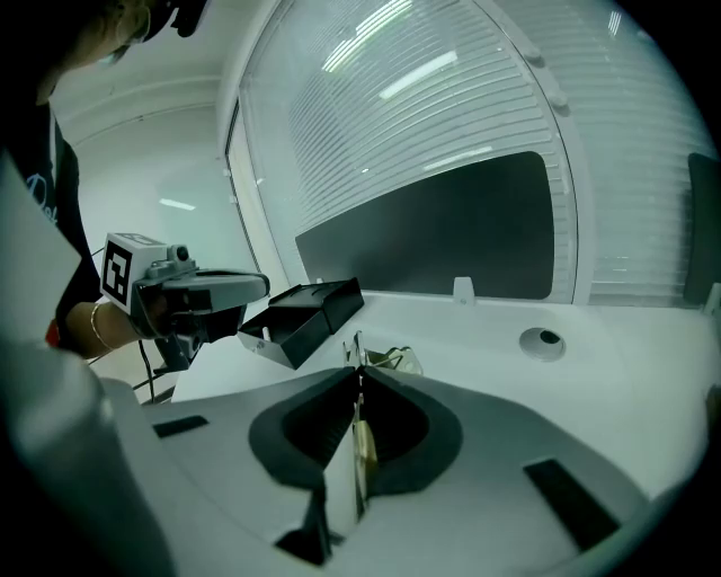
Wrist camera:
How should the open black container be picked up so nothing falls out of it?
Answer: Keep it level and grip its sides gently.
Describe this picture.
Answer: A gripper reaches over a white desk by a window with blinds, while a person on the left works with a second hand-held gripper next to an open black box.
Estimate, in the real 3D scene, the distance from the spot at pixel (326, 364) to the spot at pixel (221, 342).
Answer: 0.46 m
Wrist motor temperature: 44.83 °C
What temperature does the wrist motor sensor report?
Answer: 44.83 °C
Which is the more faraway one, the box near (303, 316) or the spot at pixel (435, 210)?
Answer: the box near (303, 316)
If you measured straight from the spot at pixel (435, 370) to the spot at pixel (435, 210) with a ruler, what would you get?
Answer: 0.27 m
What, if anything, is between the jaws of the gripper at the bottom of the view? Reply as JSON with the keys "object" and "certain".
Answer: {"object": "something thin, pale and yellowish", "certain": false}
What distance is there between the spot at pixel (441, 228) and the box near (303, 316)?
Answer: 0.36 m
